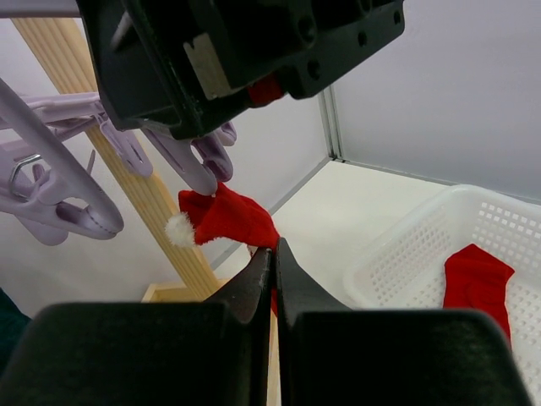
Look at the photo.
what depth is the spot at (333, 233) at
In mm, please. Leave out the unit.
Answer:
637
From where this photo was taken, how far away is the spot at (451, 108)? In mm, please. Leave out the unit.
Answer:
627
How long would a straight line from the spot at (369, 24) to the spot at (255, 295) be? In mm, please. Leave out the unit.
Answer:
71
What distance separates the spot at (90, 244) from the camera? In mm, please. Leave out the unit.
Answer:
495
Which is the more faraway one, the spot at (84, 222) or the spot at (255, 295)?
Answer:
spot at (84, 222)
